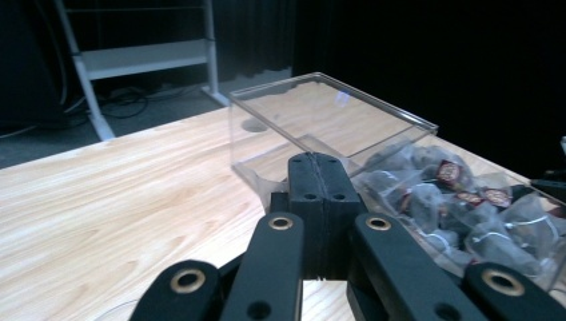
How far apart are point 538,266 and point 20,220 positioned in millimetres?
473

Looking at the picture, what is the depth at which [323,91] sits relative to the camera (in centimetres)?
43.0

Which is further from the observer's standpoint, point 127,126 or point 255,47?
point 255,47

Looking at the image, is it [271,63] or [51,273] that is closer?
[51,273]

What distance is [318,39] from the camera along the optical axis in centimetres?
133.3

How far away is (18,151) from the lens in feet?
4.281

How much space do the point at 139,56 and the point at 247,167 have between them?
1542 millimetres

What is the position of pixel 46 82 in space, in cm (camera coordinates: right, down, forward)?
(-100.4, -33.3, 121.7)

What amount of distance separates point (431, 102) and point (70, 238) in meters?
0.976

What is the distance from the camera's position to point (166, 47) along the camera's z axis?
65.37 inches

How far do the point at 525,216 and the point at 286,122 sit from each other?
297 millimetres

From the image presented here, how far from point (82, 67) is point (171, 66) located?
0.457m

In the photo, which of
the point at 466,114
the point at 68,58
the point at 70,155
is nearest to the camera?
the point at 70,155

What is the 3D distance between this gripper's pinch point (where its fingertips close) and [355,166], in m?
0.148

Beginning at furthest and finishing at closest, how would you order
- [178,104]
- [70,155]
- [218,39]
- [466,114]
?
1. [218,39]
2. [178,104]
3. [466,114]
4. [70,155]

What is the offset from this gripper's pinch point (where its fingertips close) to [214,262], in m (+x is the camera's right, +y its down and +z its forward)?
(-0.078, 0.093, 0.173)

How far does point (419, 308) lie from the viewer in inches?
1.88

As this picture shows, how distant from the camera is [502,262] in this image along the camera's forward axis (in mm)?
200

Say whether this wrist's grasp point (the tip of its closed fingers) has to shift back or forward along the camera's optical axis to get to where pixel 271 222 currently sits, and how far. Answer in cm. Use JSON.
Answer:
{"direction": "back", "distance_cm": 4.1}

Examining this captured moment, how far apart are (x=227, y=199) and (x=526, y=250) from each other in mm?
288

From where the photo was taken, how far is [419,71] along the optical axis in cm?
94.6

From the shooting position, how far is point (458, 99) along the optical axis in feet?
2.781

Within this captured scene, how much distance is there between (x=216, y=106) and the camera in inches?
72.40

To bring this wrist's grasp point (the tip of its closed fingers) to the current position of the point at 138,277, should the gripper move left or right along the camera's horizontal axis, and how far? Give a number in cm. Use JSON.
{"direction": "left", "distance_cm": 14.4}

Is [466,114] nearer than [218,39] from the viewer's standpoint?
Yes

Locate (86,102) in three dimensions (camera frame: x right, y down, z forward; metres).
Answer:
(-1.098, -0.326, 1.601)

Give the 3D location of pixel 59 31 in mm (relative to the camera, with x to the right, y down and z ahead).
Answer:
(-1084, -626, 1392)
